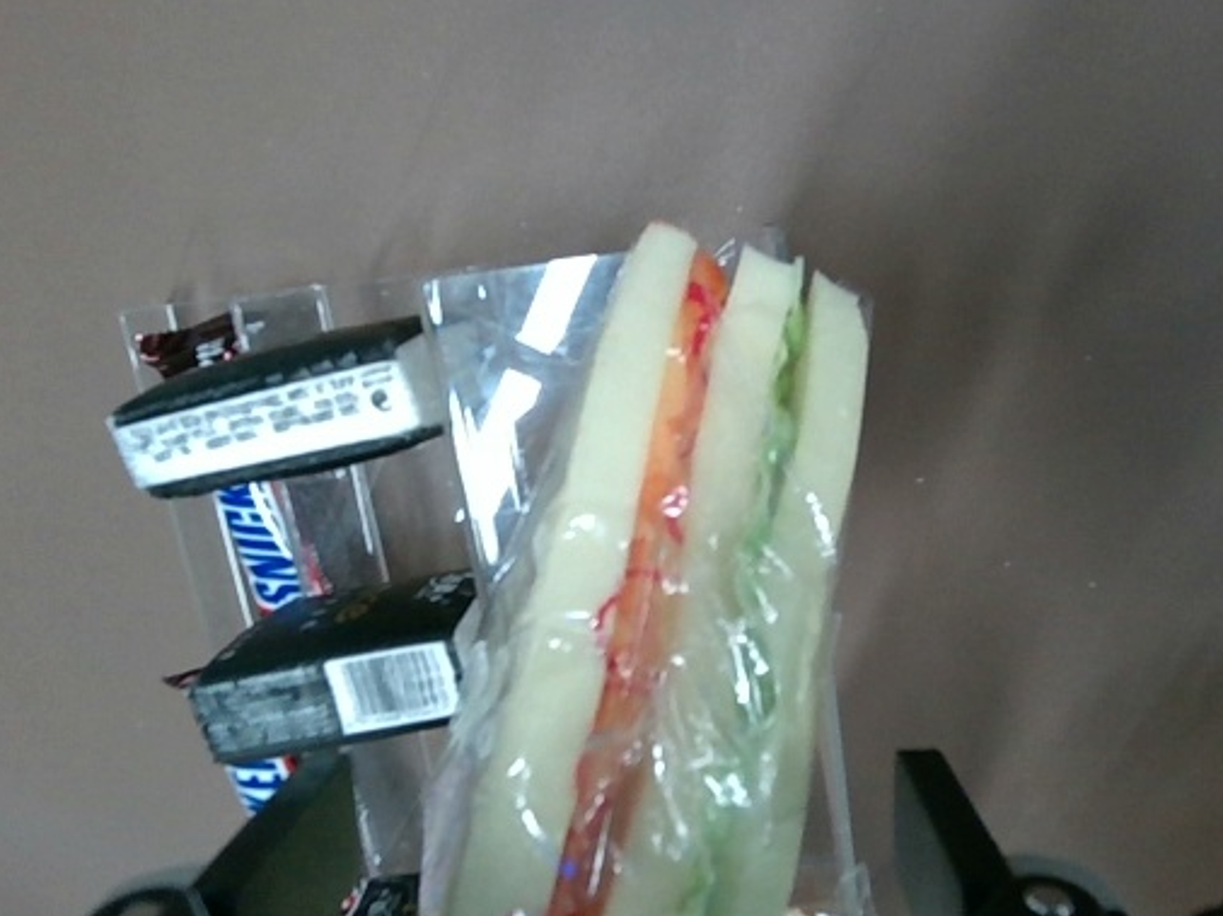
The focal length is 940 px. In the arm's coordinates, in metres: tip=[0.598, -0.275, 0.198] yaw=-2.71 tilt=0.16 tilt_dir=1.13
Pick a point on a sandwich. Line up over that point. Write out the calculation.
Sandwich: at (658, 658)
Where the gripper would land: (633, 760)
Offset right in the image ≈ 0.006 m
Offset up in the image ≈ 0.023 m
Image right, in the arm's axes = (cos(yaw), sin(yaw)) = (cos(-2.71), sin(-2.71)) = (-0.908, -0.418)
Image up, in the arm's axes = (-sin(yaw), cos(yaw)) = (0.418, -0.908)
Move = offset right × image right + offset up × image up = 0.006 × (-0.908, -0.418) + 0.023 × (0.418, -0.908) = (0.004, -0.023) m
New position = tip + move = (0.598, -0.275) + (0.004, -0.023) = (0.602, -0.298) m
Length of the move = √(0.004² + (-0.023)²) = 0.023 m
Already lined up (within 0.02 m)? 0.023 ≥ 0.02, so no
